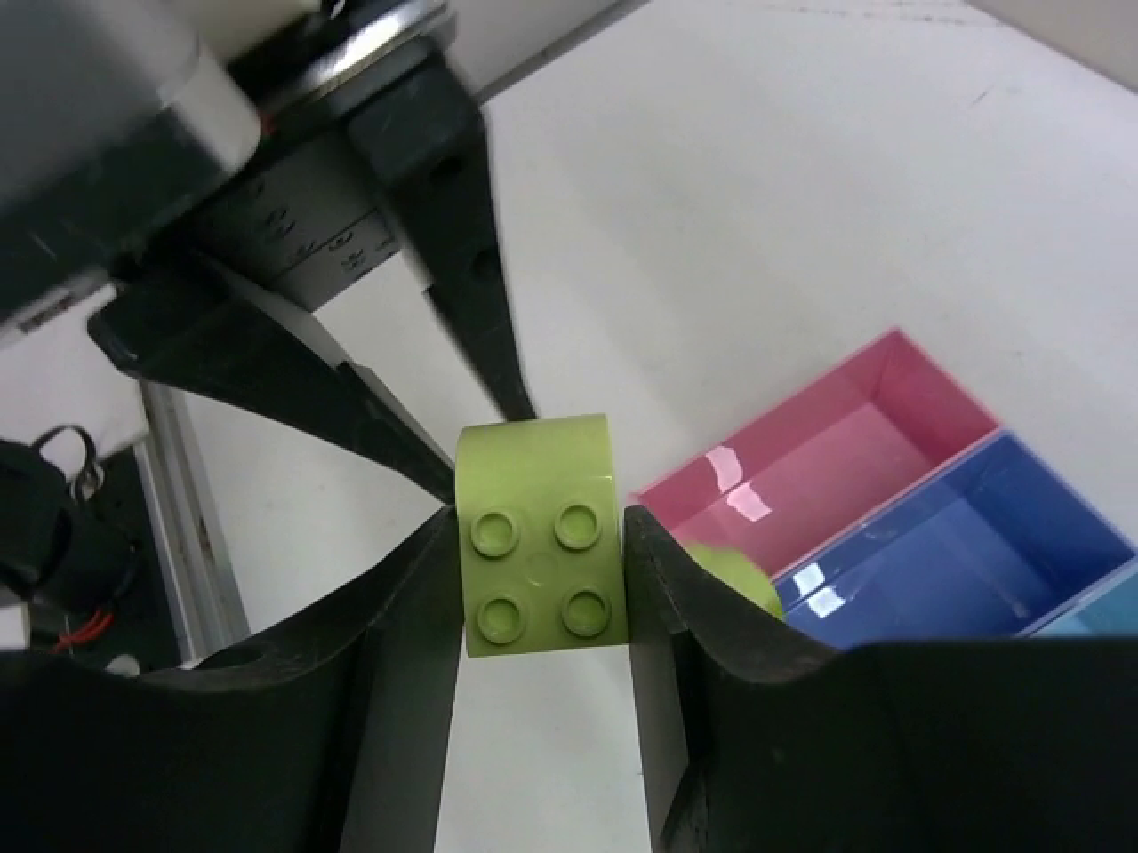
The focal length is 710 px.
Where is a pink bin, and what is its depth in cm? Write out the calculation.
Location: (886, 418)
Endpoints: (697, 541), (951, 379)
Apparent size = √((951 − 697)² + (541 − 379)²) = 301 px
Physical size ≈ 15.8 cm
Distance = focal length × physical size / apparent size = 710 × 15.8 / 301 = 37.3 cm
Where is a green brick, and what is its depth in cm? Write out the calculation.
Location: (536, 484)
Endpoints: (530, 422), (548, 649)
Apparent size = √((548 − 530)² + (649 − 422)²) = 228 px
Physical size ≈ 4.6 cm
Distance = focal length × physical size / apparent size = 710 × 4.6 / 228 = 14.3 cm
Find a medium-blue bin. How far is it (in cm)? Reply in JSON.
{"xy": [982, 551], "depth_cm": 36.4}
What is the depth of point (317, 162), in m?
0.121
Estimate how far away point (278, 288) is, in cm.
16.4
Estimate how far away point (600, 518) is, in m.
0.136
